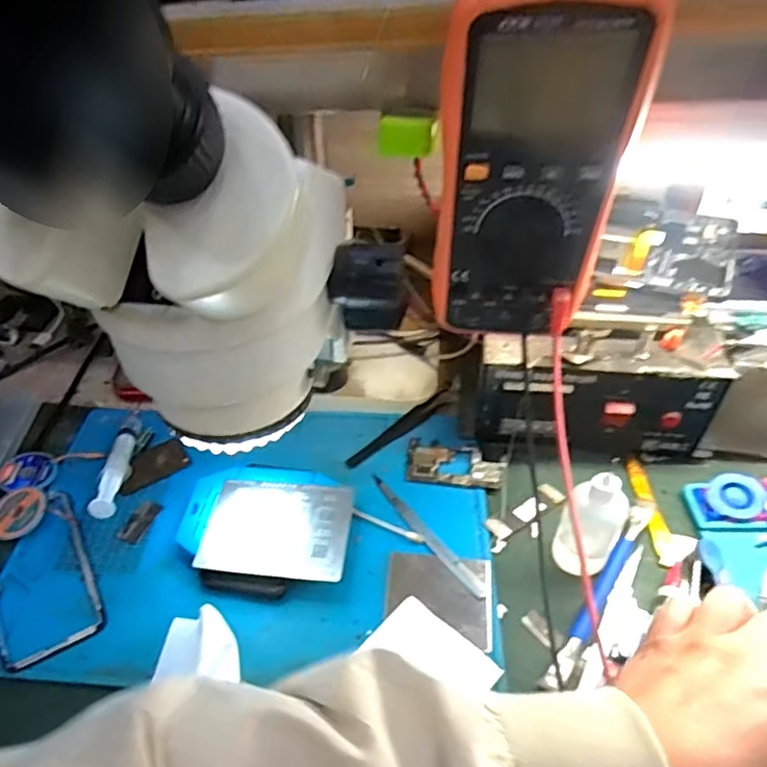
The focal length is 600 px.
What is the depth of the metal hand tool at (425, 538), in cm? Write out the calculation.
Opposite edges: (373, 477), (485, 598)
Real span parallel to the image plane: about 11.9 cm
Apparent span = sqrt((485 - 373)^2 + (598 - 477)^2) = 165 px
Depth = focal length * real span / apparent span = 600 * 11.9 / 165 = 43.3 cm
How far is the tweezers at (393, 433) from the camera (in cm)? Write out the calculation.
Opposite edges: (345, 465), (454, 390)
Real span parallel to the image plane: about 11.2 cm
Apparent span = sqrt((454 - 345)^2 + (465 - 390)^2) = 132 px
Depth = focal length * real span / apparent span = 600 * 11.2 / 132 = 50.9 cm
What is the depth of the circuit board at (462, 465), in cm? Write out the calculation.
Opposite edges: (406, 458), (504, 474)
Real span parallel to the image plane: about 7.9 cm
Apparent span = sqrt((504 - 406)^2 + (474 - 458)^2) = 99 px
Depth = focal length * real span / apparent span = 600 * 7.9 / 99 = 47.9 cm
